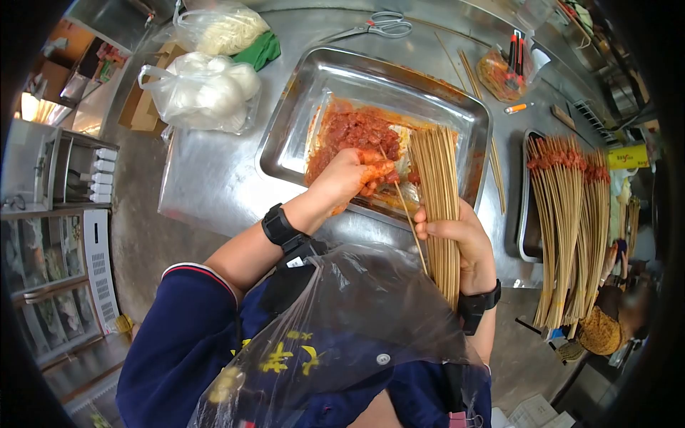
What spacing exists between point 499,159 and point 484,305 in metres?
0.318

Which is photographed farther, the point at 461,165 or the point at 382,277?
the point at 461,165

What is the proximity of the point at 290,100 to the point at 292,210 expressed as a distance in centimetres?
22.7

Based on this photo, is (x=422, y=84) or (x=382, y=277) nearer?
(x=382, y=277)

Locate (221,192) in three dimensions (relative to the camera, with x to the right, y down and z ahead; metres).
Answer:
(-0.228, -0.038, 0.399)

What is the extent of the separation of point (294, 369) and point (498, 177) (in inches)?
18.82

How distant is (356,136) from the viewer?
13.66 inches

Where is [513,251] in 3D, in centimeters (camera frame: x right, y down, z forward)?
(39.1, 8.8, 36.1)

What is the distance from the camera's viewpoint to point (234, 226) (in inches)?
15.94

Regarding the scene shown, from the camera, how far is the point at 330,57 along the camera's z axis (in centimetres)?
35.9

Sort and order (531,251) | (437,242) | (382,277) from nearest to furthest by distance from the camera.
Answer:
1. (382,277)
2. (437,242)
3. (531,251)

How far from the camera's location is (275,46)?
382 mm

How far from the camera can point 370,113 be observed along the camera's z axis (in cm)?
35.8

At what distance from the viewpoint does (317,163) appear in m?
0.367

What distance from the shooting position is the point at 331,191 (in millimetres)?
255

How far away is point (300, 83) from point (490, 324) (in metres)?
0.527

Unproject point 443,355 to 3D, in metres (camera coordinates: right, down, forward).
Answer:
(0.107, 0.142, 0.164)

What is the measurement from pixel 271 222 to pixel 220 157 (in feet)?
0.819

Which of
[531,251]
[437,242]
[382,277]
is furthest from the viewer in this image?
[531,251]

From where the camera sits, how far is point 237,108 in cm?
32.6

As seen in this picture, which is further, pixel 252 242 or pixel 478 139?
pixel 478 139

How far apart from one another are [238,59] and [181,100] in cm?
19.4

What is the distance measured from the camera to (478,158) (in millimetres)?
339
